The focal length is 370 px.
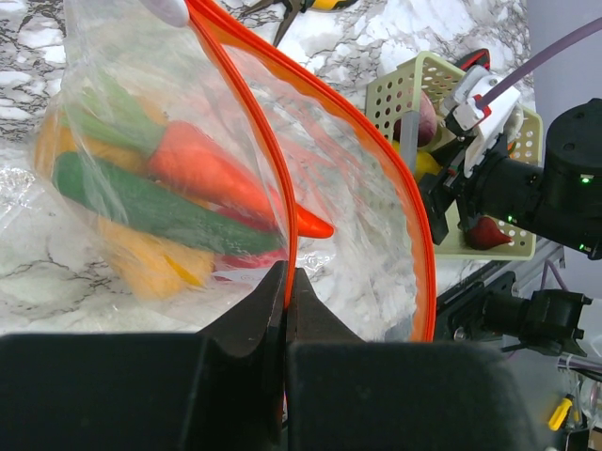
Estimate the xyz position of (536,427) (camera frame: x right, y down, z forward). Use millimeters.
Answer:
(475, 404, 742)

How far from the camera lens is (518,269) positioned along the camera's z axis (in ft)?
2.213

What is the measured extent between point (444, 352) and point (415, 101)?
0.369m

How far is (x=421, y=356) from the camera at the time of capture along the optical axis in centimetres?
3.3

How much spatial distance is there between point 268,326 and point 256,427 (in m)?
0.023

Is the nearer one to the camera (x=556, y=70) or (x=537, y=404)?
(x=556, y=70)

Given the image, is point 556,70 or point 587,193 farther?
point 556,70

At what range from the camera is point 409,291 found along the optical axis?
1.624ft

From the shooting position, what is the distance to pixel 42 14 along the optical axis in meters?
0.255

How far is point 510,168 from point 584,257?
58.3 cm

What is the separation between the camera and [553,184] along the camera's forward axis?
10.62 inches

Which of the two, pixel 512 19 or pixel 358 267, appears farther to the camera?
pixel 512 19

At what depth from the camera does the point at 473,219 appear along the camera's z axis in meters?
0.371

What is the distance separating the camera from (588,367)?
0.780m

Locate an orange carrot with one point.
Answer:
(201, 169)

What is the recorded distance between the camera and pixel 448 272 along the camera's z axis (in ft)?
1.802

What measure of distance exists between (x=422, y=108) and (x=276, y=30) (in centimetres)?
17.2

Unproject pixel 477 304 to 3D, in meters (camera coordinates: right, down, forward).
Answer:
(0.277, 0.119, 0.583)
